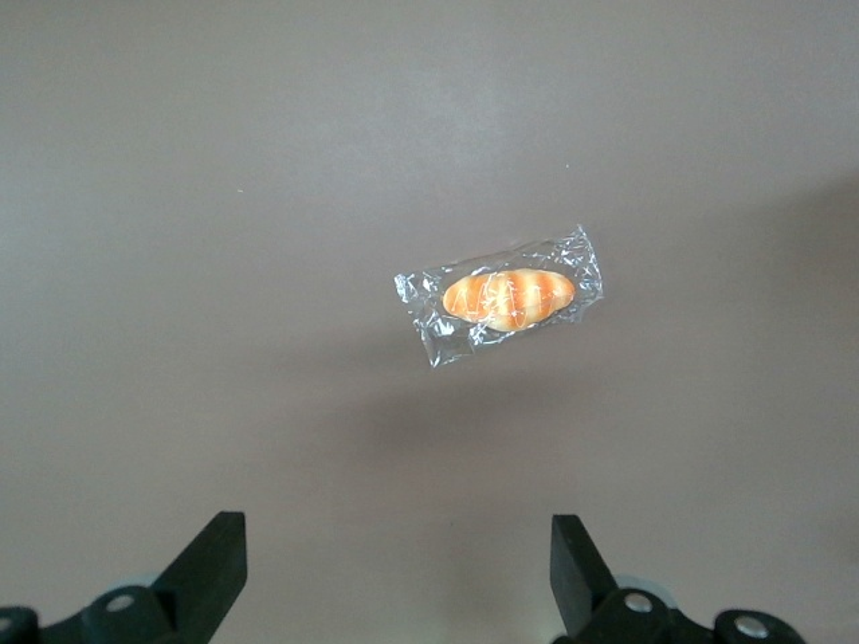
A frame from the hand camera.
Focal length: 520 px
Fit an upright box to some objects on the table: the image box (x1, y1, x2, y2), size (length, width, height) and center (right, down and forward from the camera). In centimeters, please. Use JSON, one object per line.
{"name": "plastic wrapped bread roll", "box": [395, 227, 603, 366], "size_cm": [20.4, 10.0, 3.0], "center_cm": [7.7, -2.6, 53.5]}

